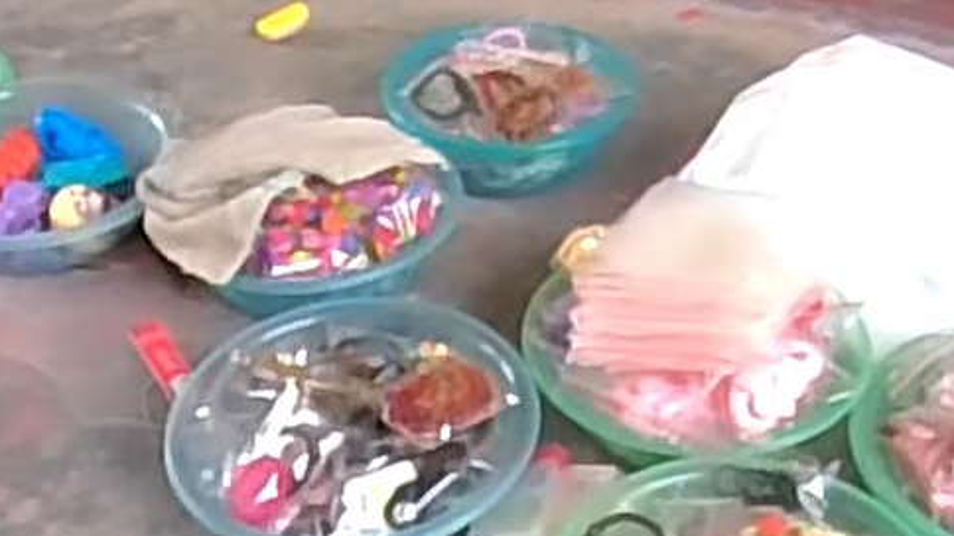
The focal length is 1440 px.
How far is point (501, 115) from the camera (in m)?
1.285
